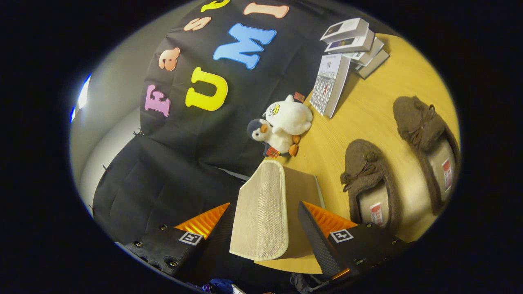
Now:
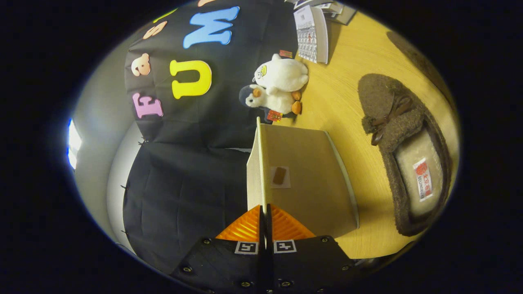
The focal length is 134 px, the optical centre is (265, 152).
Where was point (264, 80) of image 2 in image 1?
[273, 119]
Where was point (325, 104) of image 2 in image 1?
[317, 152]
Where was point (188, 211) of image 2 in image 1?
[161, 214]
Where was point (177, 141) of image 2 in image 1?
[170, 145]
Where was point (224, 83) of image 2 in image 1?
[235, 107]
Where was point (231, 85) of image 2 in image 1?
[240, 111]
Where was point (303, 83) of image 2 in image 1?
[305, 129]
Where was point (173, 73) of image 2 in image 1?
[193, 80]
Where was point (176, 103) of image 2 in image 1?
[184, 109]
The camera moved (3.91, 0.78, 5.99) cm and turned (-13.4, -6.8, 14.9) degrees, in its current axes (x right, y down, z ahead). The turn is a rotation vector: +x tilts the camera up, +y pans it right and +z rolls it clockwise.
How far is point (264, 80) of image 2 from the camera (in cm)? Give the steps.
In image 1: (273, 119)
Lens distortion: too large to triangulate
Depth: about 39.7 cm
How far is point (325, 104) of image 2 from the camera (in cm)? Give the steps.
In image 1: (317, 152)
Lens distortion: too large to triangulate
Depth: about 31.2 cm
